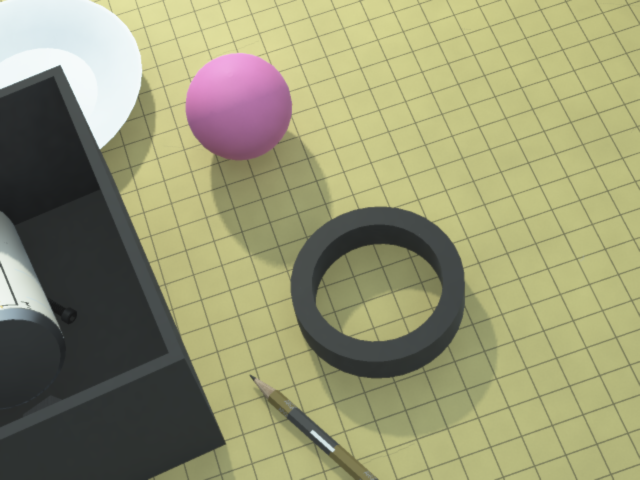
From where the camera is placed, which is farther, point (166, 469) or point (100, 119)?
point (100, 119)

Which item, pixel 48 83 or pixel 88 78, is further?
pixel 88 78

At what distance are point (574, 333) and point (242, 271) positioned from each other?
201mm

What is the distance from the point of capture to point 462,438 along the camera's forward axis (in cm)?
68.0

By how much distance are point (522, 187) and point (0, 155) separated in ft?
1.034

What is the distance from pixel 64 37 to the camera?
0.841 m

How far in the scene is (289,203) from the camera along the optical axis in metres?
0.766

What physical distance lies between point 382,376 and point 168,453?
129 millimetres

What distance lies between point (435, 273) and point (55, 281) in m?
0.233

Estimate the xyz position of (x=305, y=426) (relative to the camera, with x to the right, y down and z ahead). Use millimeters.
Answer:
(-8, 104, 684)

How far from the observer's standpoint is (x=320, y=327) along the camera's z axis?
695 mm

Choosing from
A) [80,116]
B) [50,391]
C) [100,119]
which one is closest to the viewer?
[80,116]

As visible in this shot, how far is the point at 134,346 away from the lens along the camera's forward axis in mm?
725

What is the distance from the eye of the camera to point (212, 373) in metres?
0.714

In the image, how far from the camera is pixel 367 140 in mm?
784

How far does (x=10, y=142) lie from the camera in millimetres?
711

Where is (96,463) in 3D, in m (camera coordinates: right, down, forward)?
(-0.117, 0.117, 0.642)
